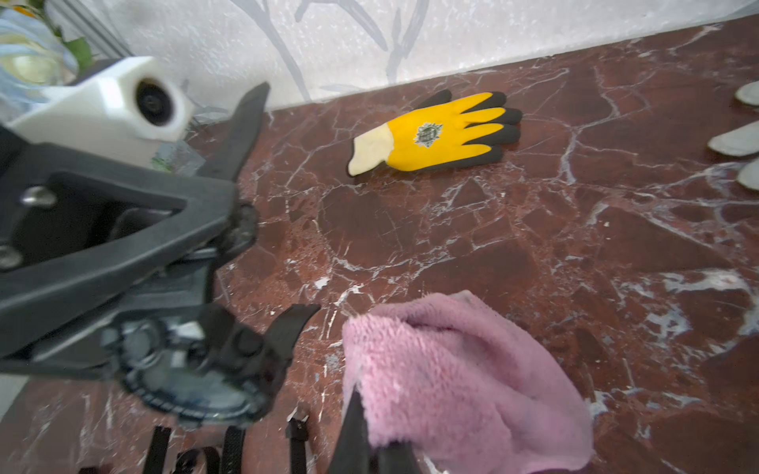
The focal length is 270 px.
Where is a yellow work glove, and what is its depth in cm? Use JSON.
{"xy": [449, 134], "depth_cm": 36.7}
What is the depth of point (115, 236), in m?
0.11
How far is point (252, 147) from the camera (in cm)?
12.1
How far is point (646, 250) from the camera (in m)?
0.25
